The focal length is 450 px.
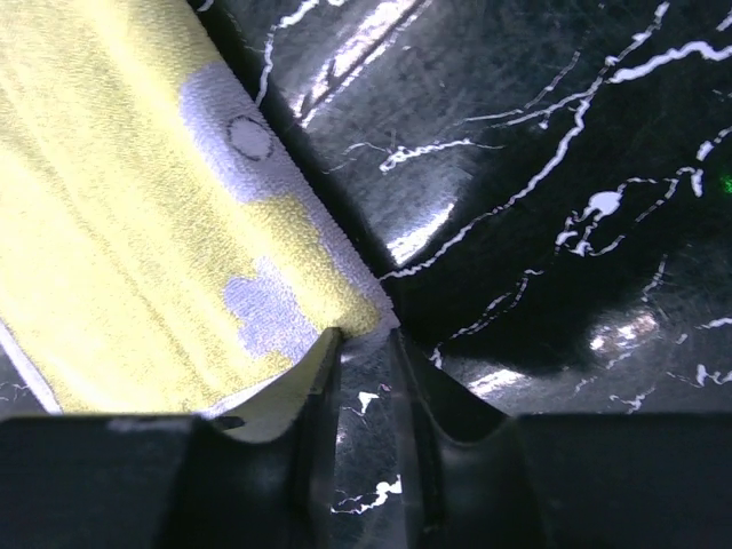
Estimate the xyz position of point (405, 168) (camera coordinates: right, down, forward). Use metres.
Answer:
(0.010, -0.032, 0.129)

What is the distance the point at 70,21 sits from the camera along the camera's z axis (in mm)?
152

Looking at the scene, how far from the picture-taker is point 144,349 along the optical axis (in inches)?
8.08

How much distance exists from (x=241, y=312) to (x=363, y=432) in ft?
0.218

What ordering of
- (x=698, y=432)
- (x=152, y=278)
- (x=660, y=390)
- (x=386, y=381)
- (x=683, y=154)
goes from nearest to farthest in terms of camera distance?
(x=698, y=432)
(x=683, y=154)
(x=660, y=390)
(x=386, y=381)
(x=152, y=278)

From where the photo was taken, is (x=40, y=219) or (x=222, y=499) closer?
(x=222, y=499)

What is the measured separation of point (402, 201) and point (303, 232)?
0.032 m

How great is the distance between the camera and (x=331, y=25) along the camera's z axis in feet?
0.402

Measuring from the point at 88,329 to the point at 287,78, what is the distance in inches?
6.59

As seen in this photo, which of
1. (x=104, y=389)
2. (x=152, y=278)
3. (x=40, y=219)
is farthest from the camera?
(x=104, y=389)

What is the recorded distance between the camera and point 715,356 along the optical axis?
11.3cm

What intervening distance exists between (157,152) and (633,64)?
14.5cm

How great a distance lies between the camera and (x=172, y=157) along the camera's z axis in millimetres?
154

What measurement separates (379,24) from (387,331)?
89mm

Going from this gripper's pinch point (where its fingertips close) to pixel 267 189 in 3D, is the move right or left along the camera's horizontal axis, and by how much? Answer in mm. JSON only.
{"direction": "left", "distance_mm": 30}

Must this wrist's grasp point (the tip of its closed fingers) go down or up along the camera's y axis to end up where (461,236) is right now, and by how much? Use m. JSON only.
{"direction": "up", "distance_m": 0.032}

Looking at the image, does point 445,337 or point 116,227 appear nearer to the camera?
point 445,337

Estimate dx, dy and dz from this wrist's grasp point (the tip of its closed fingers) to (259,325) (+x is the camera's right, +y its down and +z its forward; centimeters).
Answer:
(-3.9, -0.2, 1.6)

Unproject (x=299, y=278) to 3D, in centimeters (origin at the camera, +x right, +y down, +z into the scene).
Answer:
(-2.3, 0.0, 14.4)

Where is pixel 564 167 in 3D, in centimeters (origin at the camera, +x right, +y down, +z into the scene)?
(4.9, -2.8, 11.2)

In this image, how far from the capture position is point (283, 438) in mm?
64

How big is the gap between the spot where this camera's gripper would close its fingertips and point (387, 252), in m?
0.030

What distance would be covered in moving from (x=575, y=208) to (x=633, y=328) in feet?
0.119

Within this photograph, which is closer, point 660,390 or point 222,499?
point 222,499

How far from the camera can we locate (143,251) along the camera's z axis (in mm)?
179

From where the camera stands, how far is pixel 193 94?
13.4cm

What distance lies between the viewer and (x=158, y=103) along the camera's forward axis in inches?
5.65
